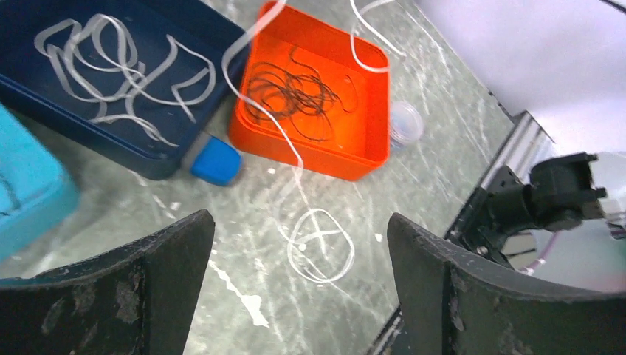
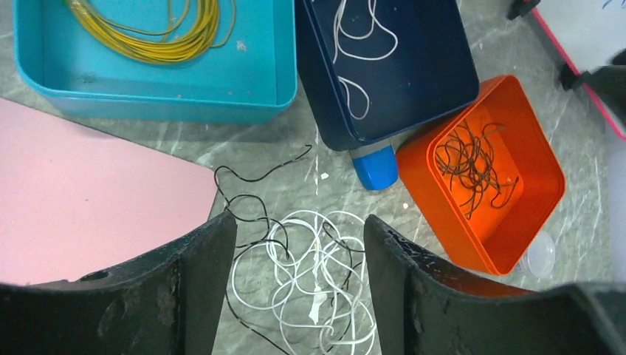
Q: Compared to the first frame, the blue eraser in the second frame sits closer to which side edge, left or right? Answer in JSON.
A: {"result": "right"}
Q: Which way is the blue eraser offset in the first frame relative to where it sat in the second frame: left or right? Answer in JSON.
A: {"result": "left"}
